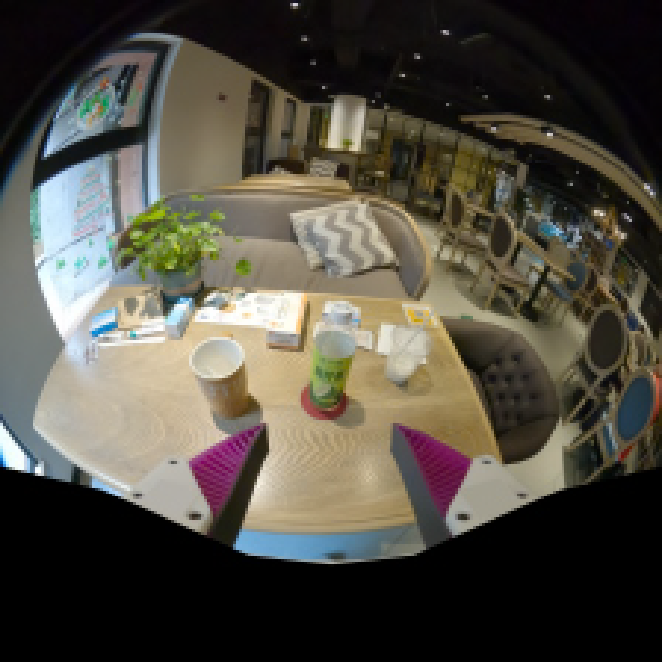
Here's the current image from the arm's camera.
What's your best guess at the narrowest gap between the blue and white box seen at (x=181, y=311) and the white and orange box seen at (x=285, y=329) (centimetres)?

Approximately 22.0 centimetres.

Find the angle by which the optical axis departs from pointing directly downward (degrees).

Approximately 49 degrees.

